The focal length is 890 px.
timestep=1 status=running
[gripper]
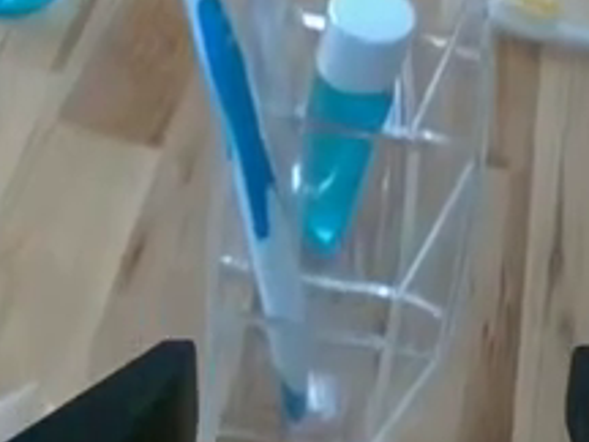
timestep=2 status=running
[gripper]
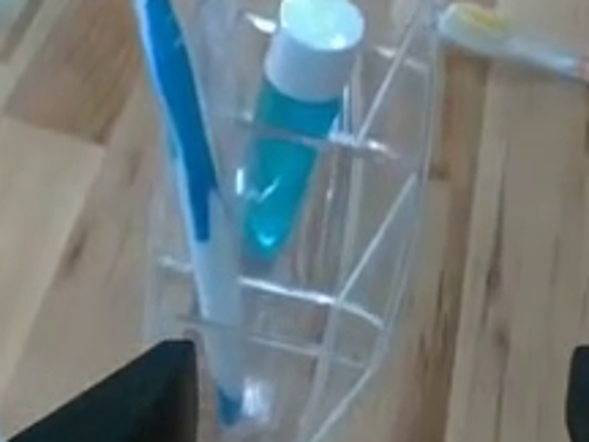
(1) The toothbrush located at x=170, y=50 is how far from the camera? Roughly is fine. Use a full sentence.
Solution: The distance between the lens and the toothbrush located at x=170, y=50 is 20 cm.
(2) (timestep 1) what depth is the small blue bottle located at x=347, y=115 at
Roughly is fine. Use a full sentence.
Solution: The camera is separated from the small blue bottle located at x=347, y=115 by 24 cm.
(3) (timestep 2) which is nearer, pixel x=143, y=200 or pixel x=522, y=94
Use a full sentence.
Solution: Of pixel x=143, y=200 and pixel x=522, y=94, the shallower in depth is pixel x=143, y=200.
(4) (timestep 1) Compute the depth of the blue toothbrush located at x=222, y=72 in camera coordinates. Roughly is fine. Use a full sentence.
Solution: The blue toothbrush located at x=222, y=72 is at a depth of 20 cm.
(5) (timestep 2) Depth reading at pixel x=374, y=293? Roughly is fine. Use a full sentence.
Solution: From where the picture was taken, pixel x=374, y=293 is about 30 cm away.
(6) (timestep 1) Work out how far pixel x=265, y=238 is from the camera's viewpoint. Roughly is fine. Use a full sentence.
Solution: Pixel x=265, y=238 lies at roughly 23 cm from the camera.
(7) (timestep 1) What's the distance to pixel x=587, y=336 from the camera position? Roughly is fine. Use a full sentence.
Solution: As far as I can tell, pixel x=587, y=336 is 29 cm from the camera.
